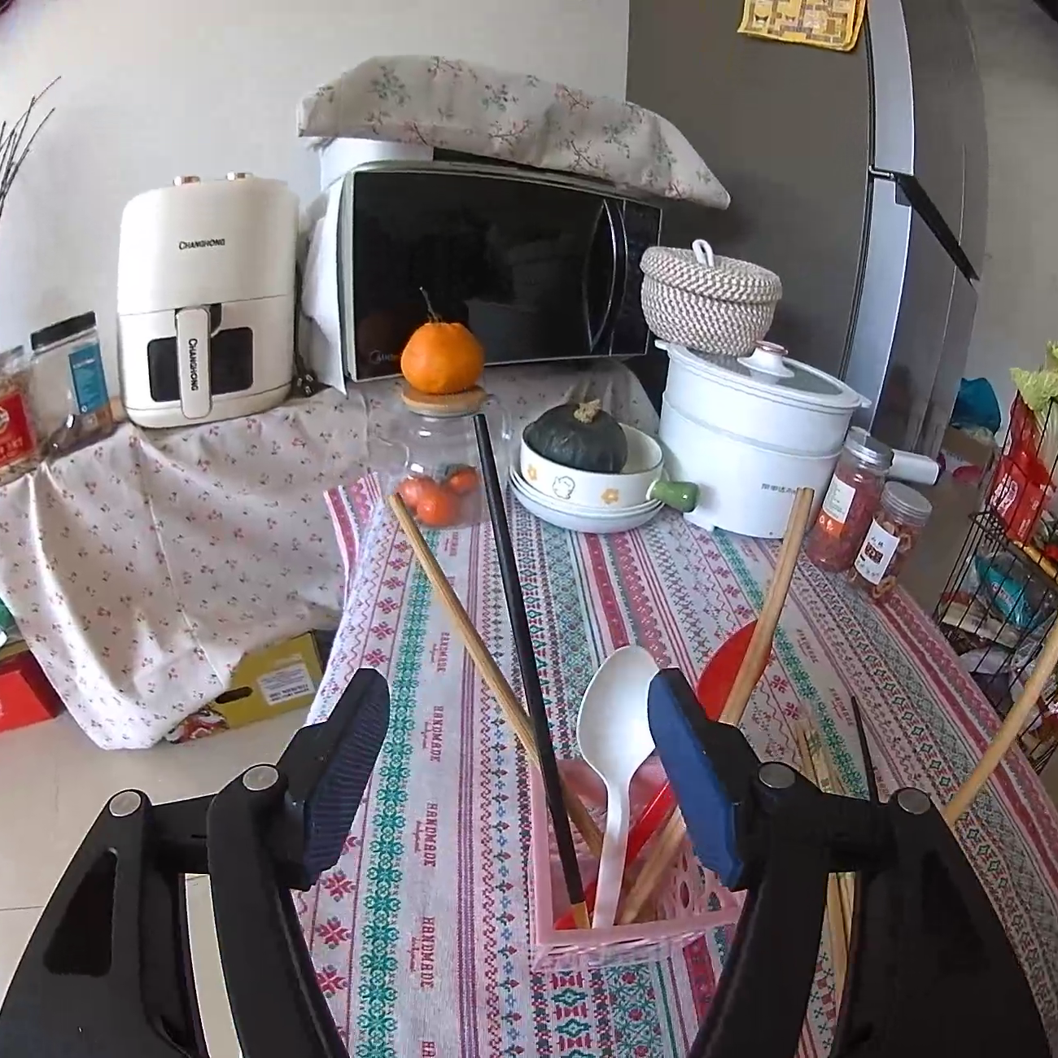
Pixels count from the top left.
I'd like the real length of the dark squash at [574, 435], please. A rough figure will do. Tell me briefly.

Around 107 mm long.

Give me the direct distance from the white spoon at [615, 740] to the pink holder at [679, 905]. A rough figure will do. Tell me briefly.

The distance is about 92 mm.

I want to know how far the dark squash at [574, 435] is from the camera. A rough figure will do. Tell me briefly.

About 484 mm from the camera.

